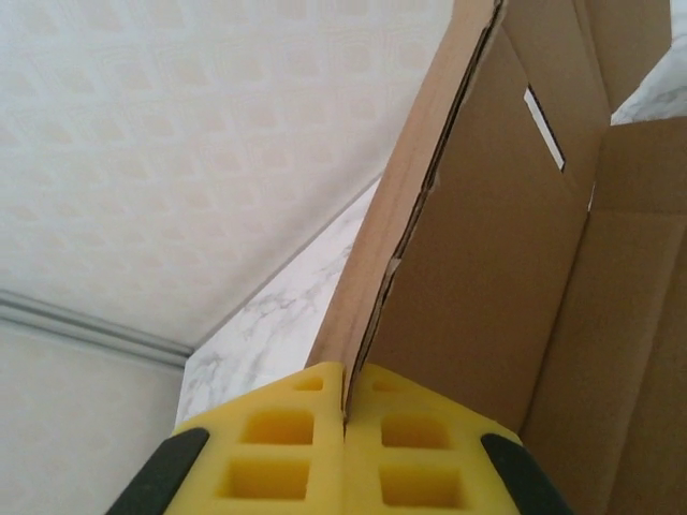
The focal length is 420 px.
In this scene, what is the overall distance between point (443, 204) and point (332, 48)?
0.872 feet

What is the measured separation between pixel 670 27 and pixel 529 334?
176mm

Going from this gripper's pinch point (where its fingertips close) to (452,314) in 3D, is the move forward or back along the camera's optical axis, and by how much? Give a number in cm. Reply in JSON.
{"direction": "forward", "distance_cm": 5.7}

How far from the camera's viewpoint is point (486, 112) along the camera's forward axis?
15.0 cm

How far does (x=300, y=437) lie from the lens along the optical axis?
0.232 ft

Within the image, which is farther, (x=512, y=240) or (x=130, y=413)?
(x=130, y=413)

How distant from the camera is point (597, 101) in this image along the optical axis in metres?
0.216

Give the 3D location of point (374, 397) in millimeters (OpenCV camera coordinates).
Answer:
(6, 25, 75)

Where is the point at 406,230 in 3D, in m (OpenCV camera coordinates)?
(0.014, -0.005, 0.091)

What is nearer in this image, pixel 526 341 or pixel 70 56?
pixel 526 341

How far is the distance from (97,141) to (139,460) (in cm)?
43.2

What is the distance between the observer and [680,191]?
0.196 m

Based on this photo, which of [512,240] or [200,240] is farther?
[200,240]

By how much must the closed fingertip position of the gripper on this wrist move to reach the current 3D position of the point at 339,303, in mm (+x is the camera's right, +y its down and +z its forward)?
(-2, -18, 8)

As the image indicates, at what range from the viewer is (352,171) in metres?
0.449

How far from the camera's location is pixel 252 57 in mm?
350

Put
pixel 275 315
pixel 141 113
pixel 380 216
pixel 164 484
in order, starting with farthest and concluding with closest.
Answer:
pixel 275 315 → pixel 141 113 → pixel 380 216 → pixel 164 484

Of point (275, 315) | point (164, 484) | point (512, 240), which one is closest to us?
point (164, 484)

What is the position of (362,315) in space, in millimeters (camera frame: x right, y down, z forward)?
(4, 13, 90)

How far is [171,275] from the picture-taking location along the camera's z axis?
0.555 meters

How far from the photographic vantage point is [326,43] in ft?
1.139

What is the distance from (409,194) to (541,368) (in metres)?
0.163

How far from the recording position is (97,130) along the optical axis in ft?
1.267

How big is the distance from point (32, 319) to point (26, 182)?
0.235 m

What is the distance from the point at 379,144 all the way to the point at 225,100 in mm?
153

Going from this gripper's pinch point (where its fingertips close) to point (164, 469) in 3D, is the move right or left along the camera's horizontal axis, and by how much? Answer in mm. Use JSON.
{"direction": "left", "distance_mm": 24}

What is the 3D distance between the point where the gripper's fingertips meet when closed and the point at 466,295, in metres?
0.078
